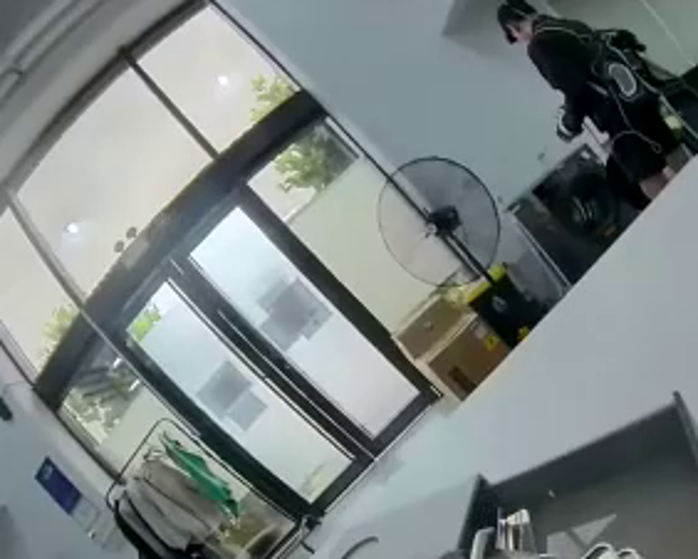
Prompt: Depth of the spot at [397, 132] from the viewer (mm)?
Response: About 3109 millimeters from the camera.

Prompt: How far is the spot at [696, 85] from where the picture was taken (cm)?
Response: The depth is 283.1 centimeters.

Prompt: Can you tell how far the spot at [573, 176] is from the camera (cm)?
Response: It's about 219.7 centimeters away.

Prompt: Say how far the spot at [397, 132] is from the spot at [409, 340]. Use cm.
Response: Roughly 170.9 centimeters in a straight line.

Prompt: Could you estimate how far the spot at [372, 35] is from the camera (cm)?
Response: Estimated at 318.9 centimeters.

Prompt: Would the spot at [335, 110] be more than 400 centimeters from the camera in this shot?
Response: nope

